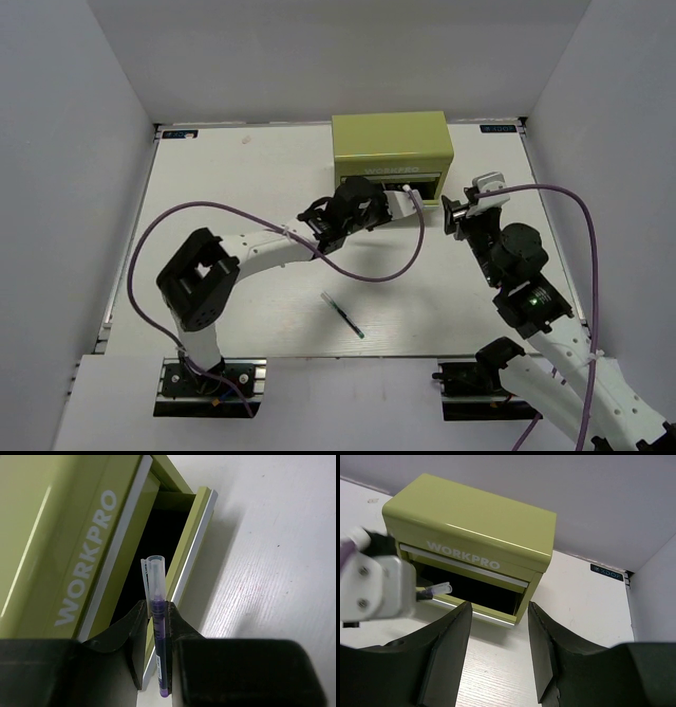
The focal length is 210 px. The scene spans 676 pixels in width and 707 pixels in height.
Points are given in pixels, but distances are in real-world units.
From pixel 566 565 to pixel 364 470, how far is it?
732mm

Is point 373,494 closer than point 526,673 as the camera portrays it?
No

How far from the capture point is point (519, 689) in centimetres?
38.6

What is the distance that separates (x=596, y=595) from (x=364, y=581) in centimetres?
56.3

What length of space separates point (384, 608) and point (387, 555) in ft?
0.116

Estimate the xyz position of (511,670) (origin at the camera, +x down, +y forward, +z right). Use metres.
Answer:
(0.170, 0.404, 0.006)

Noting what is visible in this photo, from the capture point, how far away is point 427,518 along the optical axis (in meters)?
0.319

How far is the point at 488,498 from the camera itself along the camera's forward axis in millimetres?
384

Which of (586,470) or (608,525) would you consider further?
(608,525)

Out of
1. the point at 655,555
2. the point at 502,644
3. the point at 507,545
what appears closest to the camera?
the point at 507,545

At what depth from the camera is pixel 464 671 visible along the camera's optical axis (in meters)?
0.384

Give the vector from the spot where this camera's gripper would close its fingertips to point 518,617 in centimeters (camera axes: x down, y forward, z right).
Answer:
(5.6, 29.9, 2.9)

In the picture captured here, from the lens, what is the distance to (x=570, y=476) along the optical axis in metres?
0.527

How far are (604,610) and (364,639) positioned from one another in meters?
0.556

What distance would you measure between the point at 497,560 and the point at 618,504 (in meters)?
0.415

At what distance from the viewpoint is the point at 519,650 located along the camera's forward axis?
433 millimetres

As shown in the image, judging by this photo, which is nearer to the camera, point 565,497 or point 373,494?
point 565,497

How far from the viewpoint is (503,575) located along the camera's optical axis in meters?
0.366

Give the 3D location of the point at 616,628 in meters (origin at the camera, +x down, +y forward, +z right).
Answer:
(0.112, 0.520, 0.276)

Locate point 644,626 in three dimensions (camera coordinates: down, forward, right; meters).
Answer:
(0.114, 0.550, 0.368)

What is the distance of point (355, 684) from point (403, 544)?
36.9 cm

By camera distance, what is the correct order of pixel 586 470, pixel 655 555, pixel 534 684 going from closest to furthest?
pixel 534 684 → pixel 586 470 → pixel 655 555

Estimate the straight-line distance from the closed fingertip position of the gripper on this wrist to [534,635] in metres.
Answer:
0.042

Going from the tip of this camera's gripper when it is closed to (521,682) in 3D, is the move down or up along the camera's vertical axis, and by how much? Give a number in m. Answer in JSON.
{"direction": "down", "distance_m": 0.172}

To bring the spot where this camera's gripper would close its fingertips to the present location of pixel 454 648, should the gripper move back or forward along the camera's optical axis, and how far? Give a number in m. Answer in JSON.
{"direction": "back", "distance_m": 0.046}

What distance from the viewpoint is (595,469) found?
50.2 centimetres

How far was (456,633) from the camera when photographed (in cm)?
10.7
